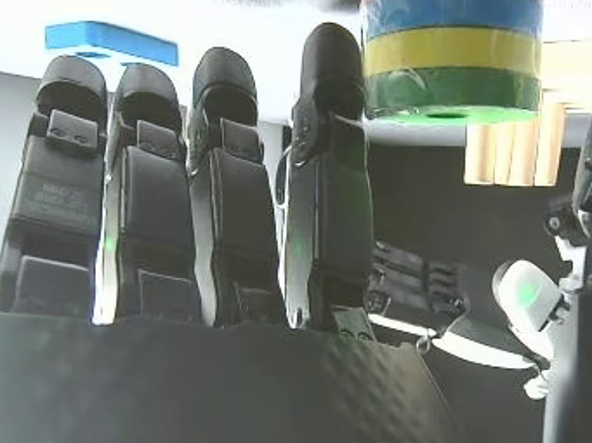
Operator: If I'm looking through this camera, how far away is the surface at [91, 35]?
Robot: 22.8 centimetres.
Operator: Does the surface at [513, 2] lie farther from the camera than the surface at [238, 40]?
Robot: No.
Operator: Give me the depth of the surface at [223, 11].
Robot: 20.5 centimetres.
Operator: Of the surface at [407, 103] and the surface at [273, 7], which has the smaller depth?
Robot: The surface at [407, 103].
Operator: Camera distance of the surface at [131, 49]?
Robot: 23.8 centimetres.
Operator: The surface at [238, 40] to the surface at [91, 35], how far?
Robot: 5.4 centimetres.
Operator: In the actual world, the surface at [131, 49] is how far from the surface at [513, 2]?
Robot: 15.2 centimetres.
Operator: Not the pixel distance, the real one: how far is the surface at [407, 103] from the surface at [223, 11]?
Robot: 9.0 centimetres.
